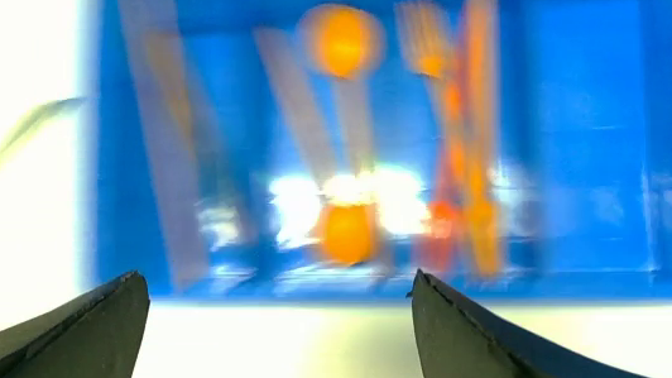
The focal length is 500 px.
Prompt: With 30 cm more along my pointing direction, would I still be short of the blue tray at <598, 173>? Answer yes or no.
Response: no

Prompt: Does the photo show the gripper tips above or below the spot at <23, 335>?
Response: above

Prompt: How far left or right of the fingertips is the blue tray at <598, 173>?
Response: right 0.195 m

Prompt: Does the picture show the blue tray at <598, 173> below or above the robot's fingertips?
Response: above

